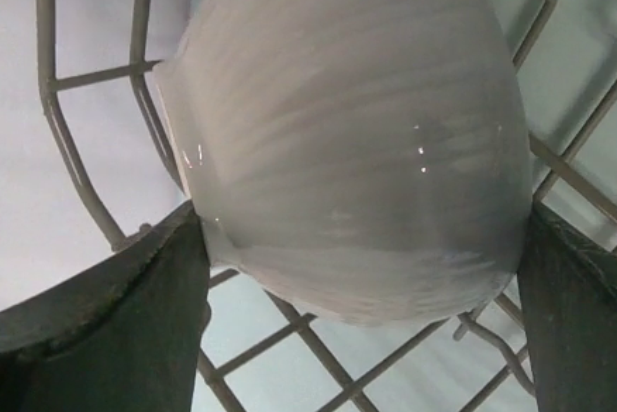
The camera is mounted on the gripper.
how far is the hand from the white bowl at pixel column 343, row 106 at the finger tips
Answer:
4.1 centimeters
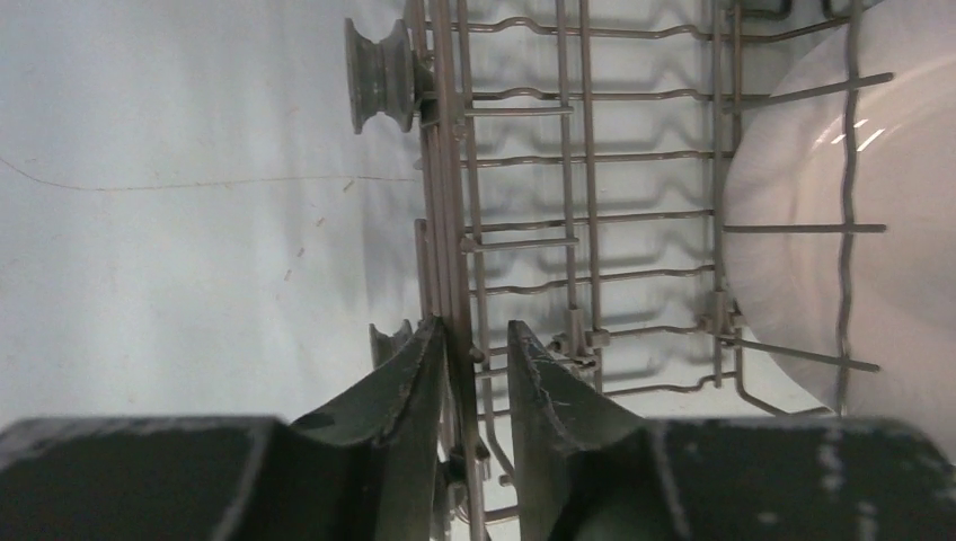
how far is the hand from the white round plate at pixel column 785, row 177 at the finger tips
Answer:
16.9 centimeters
